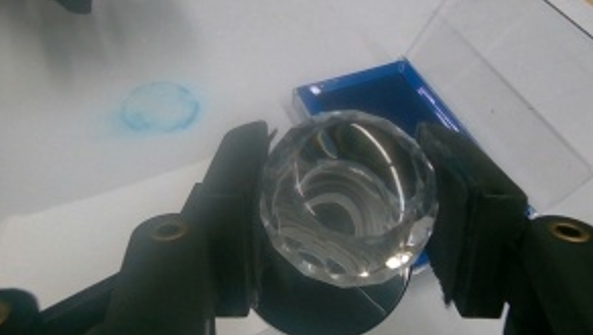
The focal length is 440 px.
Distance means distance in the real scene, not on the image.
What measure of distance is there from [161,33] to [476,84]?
22.7 cm

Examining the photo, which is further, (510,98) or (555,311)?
(510,98)

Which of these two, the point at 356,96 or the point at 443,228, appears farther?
the point at 356,96

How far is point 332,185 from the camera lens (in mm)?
85

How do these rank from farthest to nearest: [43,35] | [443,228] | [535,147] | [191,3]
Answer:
1. [191,3]
2. [43,35]
3. [535,147]
4. [443,228]

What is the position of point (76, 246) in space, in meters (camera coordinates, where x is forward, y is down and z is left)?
(0.228, 0.040, 0.112)

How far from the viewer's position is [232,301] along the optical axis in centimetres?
8.0

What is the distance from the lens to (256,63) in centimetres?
31.5

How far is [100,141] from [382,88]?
180mm

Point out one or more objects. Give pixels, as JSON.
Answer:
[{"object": "faceted clear stamp", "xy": [348, 197]}]

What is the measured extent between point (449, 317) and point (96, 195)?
197mm

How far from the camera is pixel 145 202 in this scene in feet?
0.806

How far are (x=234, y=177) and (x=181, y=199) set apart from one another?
17.5 centimetres

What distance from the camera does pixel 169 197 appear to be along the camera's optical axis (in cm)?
24.8

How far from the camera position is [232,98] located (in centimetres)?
29.4

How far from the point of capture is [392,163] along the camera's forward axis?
86mm

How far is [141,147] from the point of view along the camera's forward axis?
0.267 metres

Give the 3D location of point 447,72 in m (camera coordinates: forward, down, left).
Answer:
(0.293, -0.065, -0.102)
